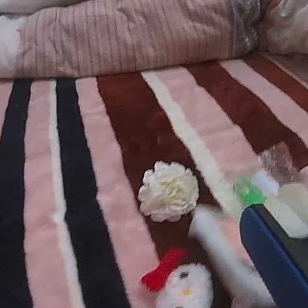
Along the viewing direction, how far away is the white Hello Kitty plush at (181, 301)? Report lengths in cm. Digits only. 18
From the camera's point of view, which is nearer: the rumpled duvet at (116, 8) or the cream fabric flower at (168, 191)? cream fabric flower
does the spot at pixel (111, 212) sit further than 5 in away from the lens Yep.
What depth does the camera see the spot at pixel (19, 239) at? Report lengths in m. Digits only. 0.24
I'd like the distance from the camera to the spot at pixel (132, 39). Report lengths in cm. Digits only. 47
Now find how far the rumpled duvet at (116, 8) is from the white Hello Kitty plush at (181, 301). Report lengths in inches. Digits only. 19
